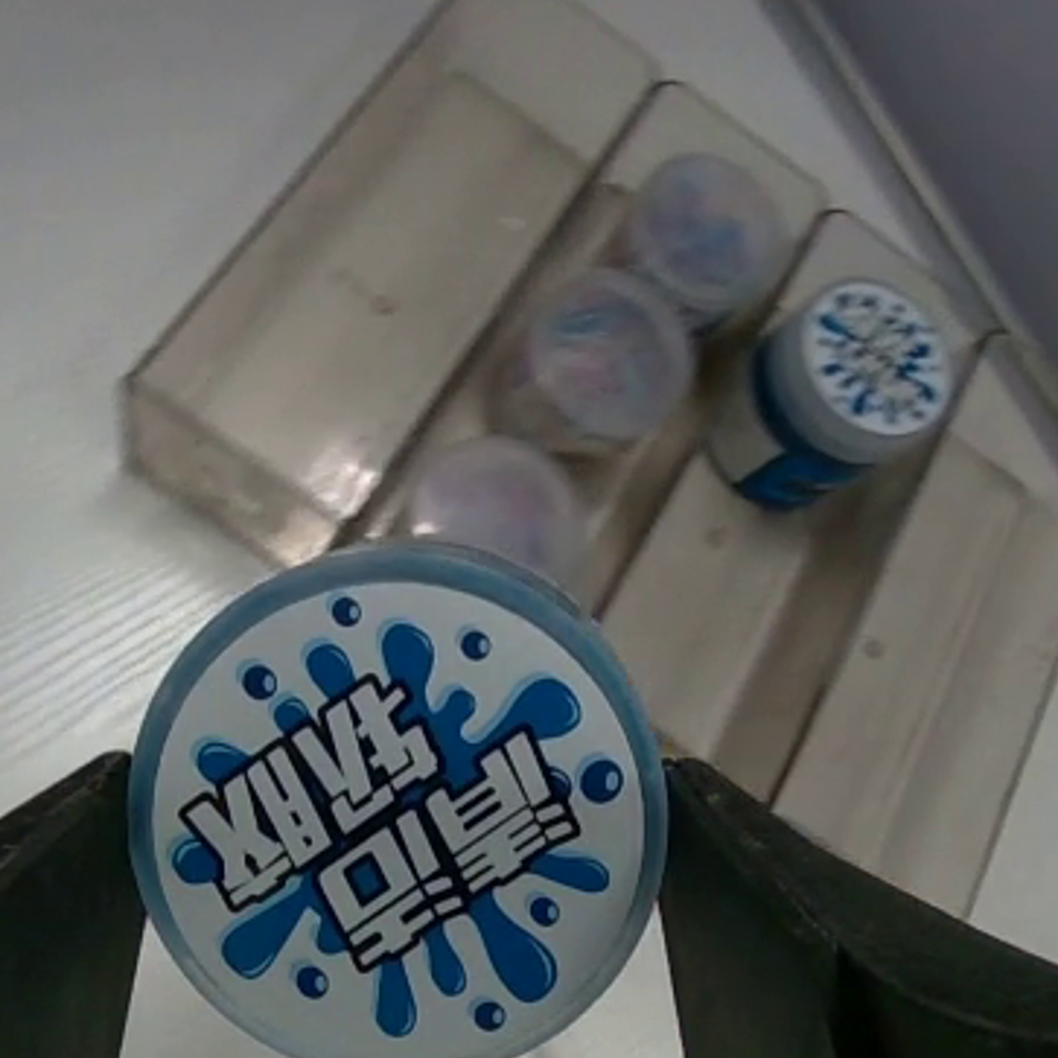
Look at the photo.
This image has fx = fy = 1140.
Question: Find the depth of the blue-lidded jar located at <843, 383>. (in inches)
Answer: 15.4

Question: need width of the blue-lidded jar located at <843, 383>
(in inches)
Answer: 2.3

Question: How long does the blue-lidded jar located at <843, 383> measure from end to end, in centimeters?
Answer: 9.1

